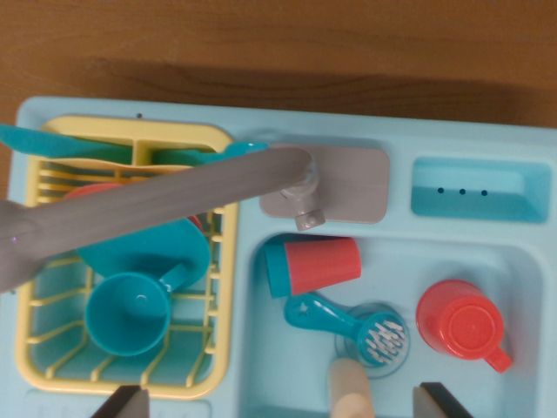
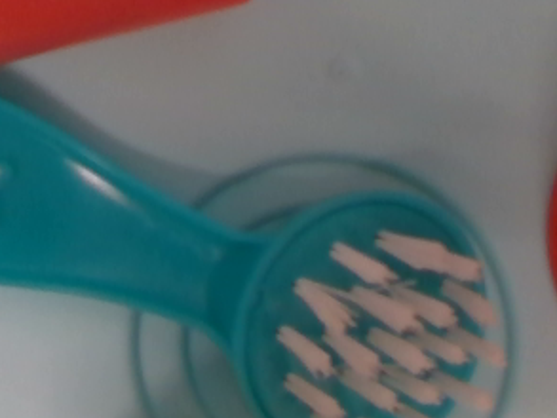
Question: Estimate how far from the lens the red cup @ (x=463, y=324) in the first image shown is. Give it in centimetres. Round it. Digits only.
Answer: 38

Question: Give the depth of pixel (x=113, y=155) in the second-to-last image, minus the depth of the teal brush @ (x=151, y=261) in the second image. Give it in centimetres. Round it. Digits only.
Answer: 19

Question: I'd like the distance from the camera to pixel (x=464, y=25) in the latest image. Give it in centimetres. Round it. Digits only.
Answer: 18

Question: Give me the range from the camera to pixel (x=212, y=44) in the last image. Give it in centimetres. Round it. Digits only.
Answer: 18

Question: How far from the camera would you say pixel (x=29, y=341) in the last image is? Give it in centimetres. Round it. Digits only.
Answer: 18

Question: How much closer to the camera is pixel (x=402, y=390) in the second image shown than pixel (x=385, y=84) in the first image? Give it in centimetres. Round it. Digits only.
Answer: 30

